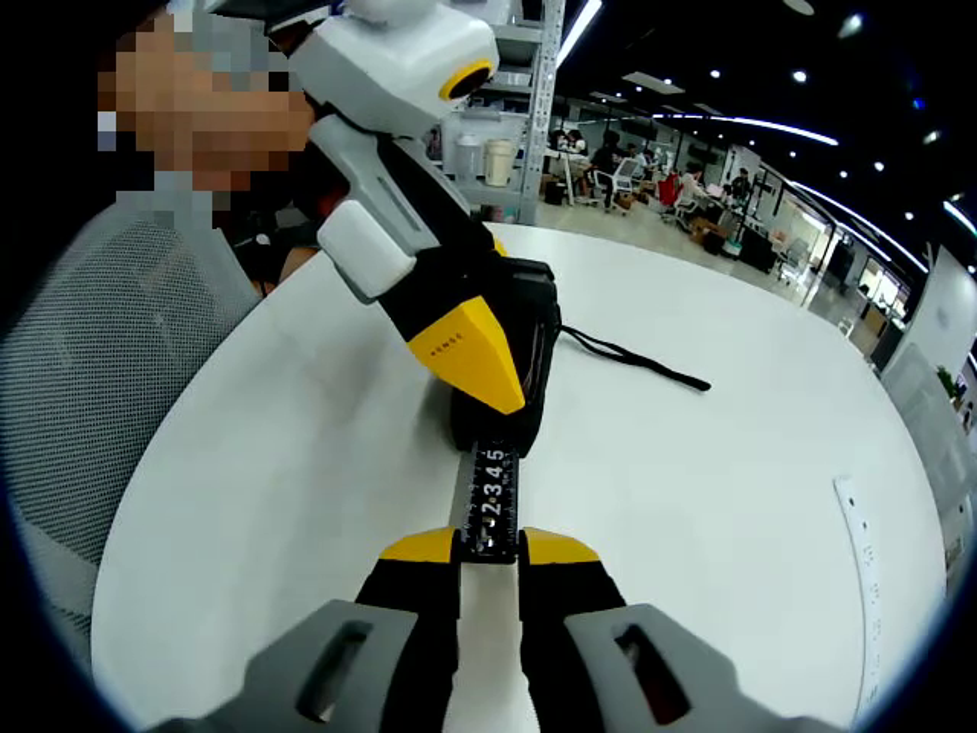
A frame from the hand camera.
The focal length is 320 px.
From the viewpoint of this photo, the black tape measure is 11.7 centimetres away.
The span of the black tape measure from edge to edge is 2.0 centimetres.
